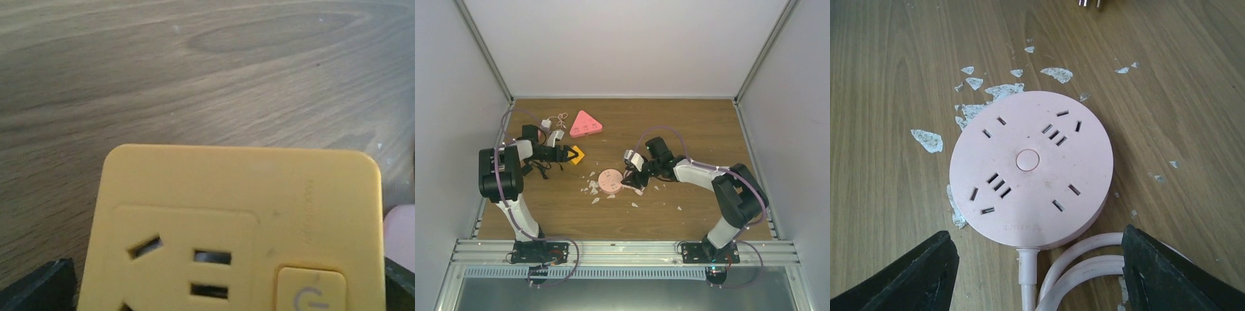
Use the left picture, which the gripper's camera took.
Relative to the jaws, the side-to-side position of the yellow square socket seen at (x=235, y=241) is 3mm to the right.
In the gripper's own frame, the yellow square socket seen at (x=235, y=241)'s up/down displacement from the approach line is 26mm up.
